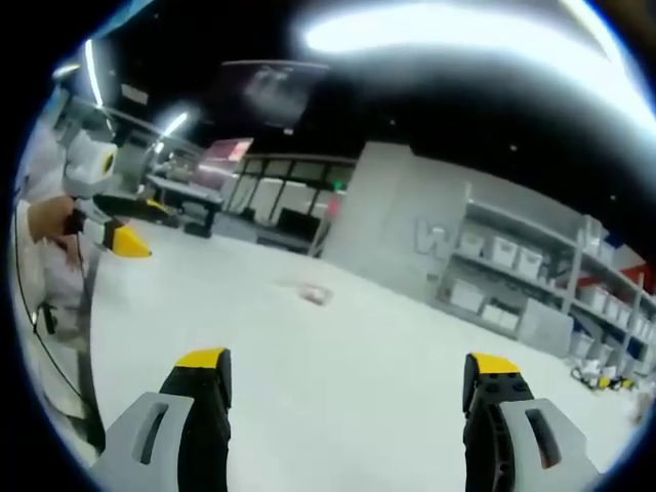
Of the two, point (489, 279) and point (493, 402), the farther is point (489, 279).
When point (441, 426) and point (426, 402) are compared by distance to the camera, the closer is point (441, 426).
The distance from point (493, 402) to point (489, 279) is 2.91 m.
As far as I can tell, point (472, 212) is 2.16 m from the camera.
The distance between the lens and point (335, 234) is 3.16 m.
The estimated depth of point (390, 283) from the camera is 2.84 m.
In the real scene, point (426, 402) and point (390, 283) are separated by 2.71 m, point to point.
